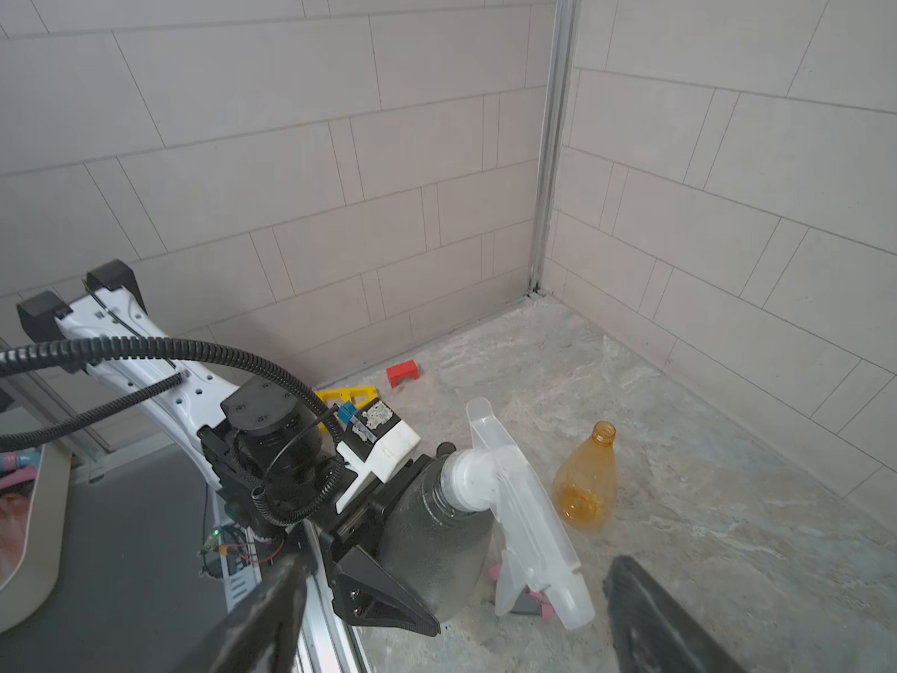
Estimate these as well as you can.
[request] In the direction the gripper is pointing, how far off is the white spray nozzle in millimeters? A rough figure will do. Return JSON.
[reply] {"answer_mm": 68}
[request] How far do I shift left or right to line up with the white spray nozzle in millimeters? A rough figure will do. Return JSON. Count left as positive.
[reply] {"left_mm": -28}
